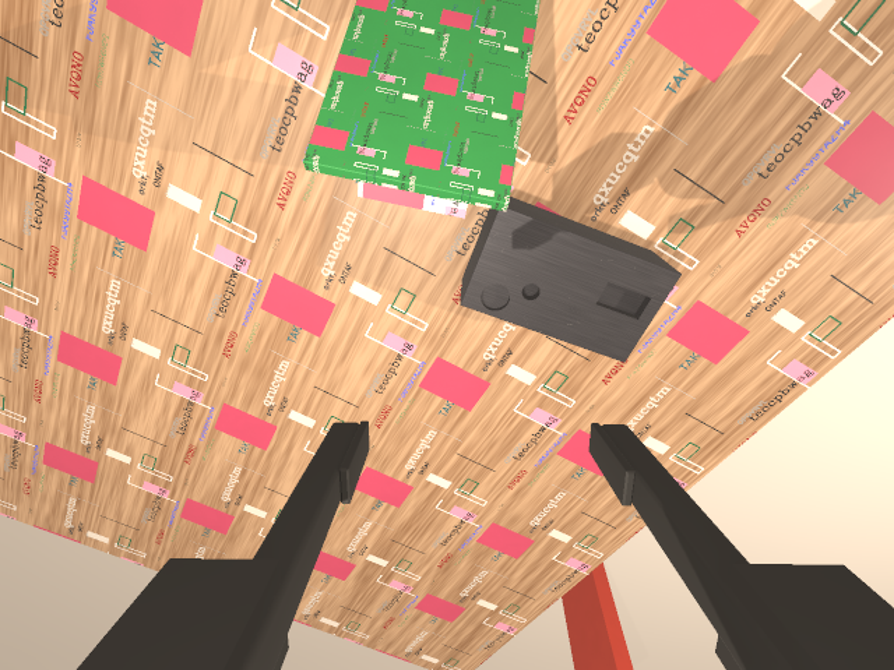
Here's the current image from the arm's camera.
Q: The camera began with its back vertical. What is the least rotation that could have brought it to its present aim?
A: 63°.
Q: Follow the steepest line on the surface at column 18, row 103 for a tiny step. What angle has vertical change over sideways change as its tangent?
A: 0°.
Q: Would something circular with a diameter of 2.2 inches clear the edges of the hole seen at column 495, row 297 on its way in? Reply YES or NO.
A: NO.
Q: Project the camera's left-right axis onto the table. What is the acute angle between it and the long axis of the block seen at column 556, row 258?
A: 19°.
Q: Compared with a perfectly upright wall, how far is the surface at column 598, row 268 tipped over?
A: 90°.
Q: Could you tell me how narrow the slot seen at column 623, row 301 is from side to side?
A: 0.9 inches.
